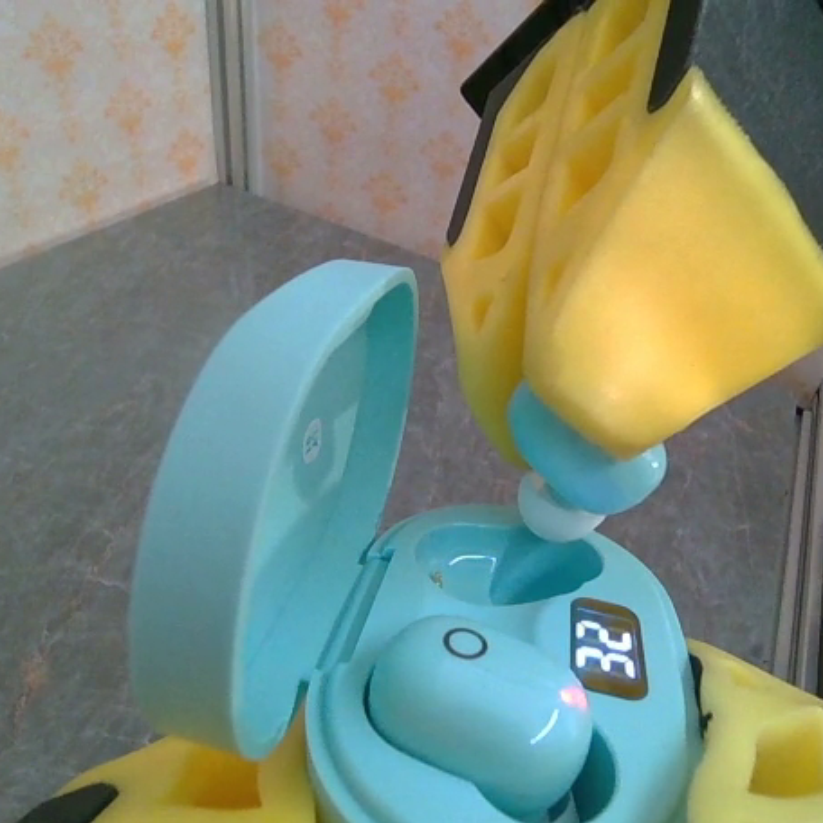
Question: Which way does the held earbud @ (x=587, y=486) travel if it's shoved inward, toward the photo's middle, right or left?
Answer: left

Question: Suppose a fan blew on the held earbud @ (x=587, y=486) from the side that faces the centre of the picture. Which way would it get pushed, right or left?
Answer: right

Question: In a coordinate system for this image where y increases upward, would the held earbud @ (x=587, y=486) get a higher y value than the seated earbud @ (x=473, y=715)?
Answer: yes

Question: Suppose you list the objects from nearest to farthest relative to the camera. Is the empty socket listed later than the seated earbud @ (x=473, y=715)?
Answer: yes

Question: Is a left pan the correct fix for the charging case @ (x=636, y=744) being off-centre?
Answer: no

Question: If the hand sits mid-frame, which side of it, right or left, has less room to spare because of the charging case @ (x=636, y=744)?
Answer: right

